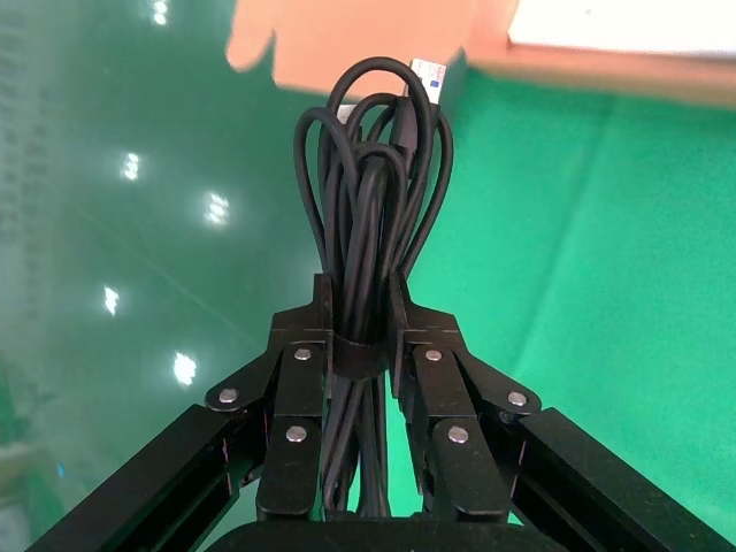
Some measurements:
Input: For point (480, 411) and point (627, 96), whose distance to the camera is larger?
Output: Point (627, 96)
Input: In this picture, how far from the camera is point (636, 50)?
Output: 31.4 centimetres
Input: From the camera's point of view, is point (539, 188) more than 50 centimetres away?
Output: No
Input: Judging from the image, how far is point (503, 429) from point (539, 188)?
Output: 28.5 centimetres
Input: I'd like the distance from the camera to point (503, 429).
Output: 10.8 centimetres
Input: Would you say point (608, 240) is behind point (352, 189), depth-wise, from the camera's view?
Output: Yes
